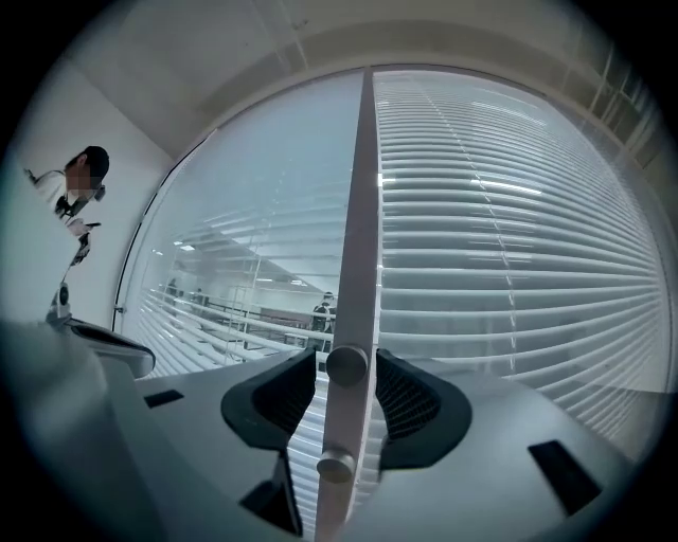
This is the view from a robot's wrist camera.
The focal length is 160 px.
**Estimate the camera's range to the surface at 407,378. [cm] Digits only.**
6.8

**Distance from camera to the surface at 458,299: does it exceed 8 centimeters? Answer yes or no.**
Yes

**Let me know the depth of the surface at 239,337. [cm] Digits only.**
18.8

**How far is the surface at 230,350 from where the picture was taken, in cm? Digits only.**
18.3

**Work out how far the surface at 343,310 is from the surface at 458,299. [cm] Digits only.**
10.6

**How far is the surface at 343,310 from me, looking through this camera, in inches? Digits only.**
5.4

